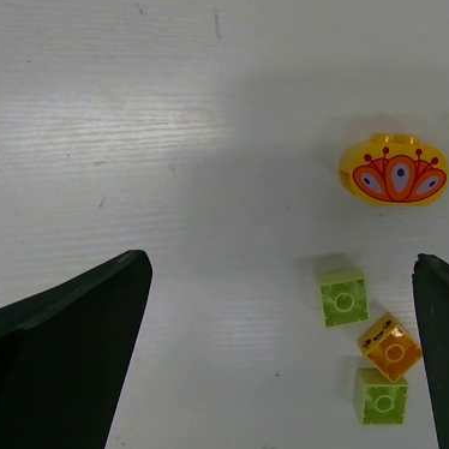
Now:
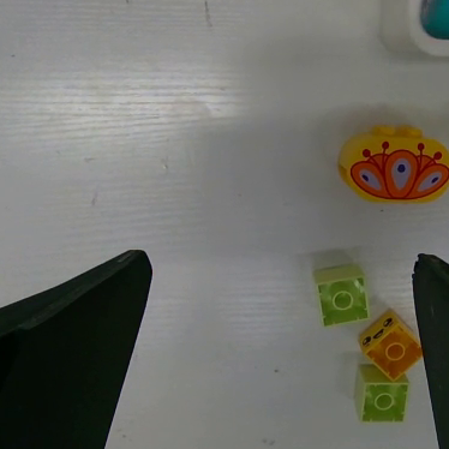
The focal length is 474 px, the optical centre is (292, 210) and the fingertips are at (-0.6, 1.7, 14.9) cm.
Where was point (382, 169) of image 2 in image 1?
[383, 173]
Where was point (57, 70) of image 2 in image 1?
[71, 76]
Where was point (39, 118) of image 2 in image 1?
[51, 122]
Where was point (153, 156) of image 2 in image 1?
[161, 161]
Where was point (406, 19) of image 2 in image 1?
[408, 35]
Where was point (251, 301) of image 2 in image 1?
[253, 305]
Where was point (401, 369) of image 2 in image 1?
[400, 370]
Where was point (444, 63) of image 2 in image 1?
[441, 76]
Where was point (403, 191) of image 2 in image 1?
[403, 194]
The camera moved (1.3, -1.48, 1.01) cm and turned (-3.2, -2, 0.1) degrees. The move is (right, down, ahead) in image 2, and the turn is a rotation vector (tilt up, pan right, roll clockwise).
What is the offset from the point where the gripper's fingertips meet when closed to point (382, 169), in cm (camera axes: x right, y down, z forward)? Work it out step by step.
In image 1: (383, 173)
Lens distortion: small
Without the rotation = (383, 173) rotated by (3.2, 2, -0.1) degrees = (401, 146)
Disparity in y = 146 - 169 = -23 px
Pixels from centre = 146 - 210 = -64 px
Depth = (focal length · move down - pixels from centre · move ahead) / disparity = (474 · (-1.48) - (-64) · 1.01) / (-23) = (-701.52 - (-64.64)) / (-23) = -636.88 / (-23) = 27.7 cm
Right of the camera = (x - centre x) · depth / focal length = (382 - 292) · 27.7 / 474 = 5.3 cm
Down from the camera = (y - centre y) · depth / focal length = (169 - 210) · 27.7 / 474 = -2.4 cm
From the fingertips = (right, down, depth) - fingertips = (5.3, -2.4, 27.7) - (-0.6, 1.7, 14.9) = (5.9, -4.1, 12.8) cm
Is that point where the fingertips would close? no
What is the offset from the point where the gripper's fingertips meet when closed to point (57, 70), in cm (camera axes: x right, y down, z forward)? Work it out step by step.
In image 1: (71, 76)
Lens distortion: small
Without the rotation = (71, 76) rotated by (3.2, 2, -0.1) degrees = (87, 50)
Disparity in x = 87 - 57 = 30 px
Pixels from centre = 87 - 292 = -205 px
Depth = (focal length · move right - pixels from centre · move ahead) / disparity = (474 · 1.3 - (-205) · 1.01) / 30 = (616.2 - (-207.05)) / 30 = 823.25 / 30 = 27.4 cm
Right of the camera ≈ -13.8 cm
Down from the camera ≈ -8.2 cm
From the fingertips = (right, down, depth) - fingertips = (-13.8, -8.2, 27.4) - (-0.6, 1.7, 14.9) = (-13.2, -9.9, 12.5) cm
Is that point where the fingertips would close? no
